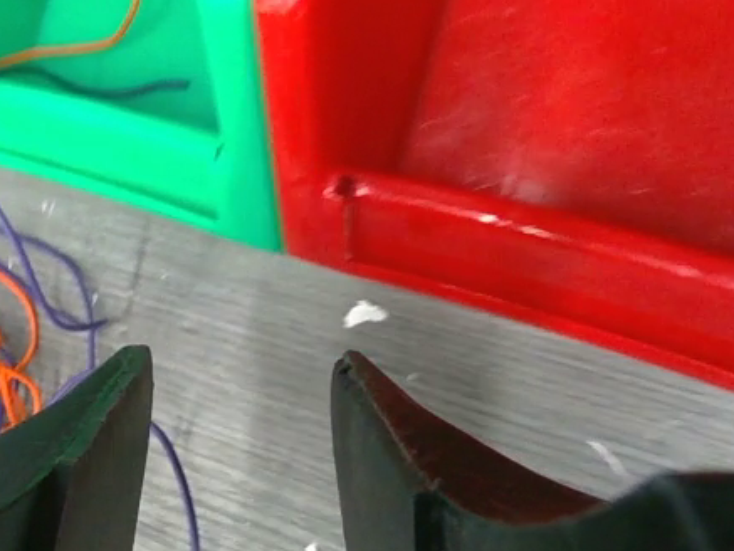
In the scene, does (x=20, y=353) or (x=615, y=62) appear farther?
(x=20, y=353)

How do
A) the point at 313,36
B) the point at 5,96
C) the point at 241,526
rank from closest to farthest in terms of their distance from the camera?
the point at 313,36 < the point at 5,96 < the point at 241,526

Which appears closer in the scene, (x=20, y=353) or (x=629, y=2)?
(x=629, y=2)

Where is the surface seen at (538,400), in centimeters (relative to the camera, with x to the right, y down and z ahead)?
(3.9, 2.9, 17.9)

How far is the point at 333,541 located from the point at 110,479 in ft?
0.33

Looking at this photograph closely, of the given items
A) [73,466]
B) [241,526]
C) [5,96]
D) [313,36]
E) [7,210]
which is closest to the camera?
[73,466]

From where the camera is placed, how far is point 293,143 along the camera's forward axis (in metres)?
0.14

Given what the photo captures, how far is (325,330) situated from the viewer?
0.19 metres

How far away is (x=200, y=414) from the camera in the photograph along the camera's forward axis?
0.20m

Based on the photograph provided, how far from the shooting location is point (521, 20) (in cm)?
18.0

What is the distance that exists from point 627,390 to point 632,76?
7.1 cm

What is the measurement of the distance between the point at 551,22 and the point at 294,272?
0.285 feet

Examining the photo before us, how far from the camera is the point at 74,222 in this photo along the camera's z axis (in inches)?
8.37

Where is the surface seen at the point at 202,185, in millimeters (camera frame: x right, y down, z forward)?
(-37, -20, 160)

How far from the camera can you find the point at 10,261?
0.22 metres

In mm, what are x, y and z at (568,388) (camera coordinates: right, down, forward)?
(46, 26, 177)

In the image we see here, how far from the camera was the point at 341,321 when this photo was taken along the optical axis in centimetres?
19.1

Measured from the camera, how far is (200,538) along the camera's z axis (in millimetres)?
199

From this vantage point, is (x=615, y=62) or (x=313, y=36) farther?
(x=615, y=62)

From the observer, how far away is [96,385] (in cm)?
11.3

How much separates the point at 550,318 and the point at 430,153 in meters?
0.06

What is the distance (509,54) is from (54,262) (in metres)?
0.14

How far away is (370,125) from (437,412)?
7.3cm
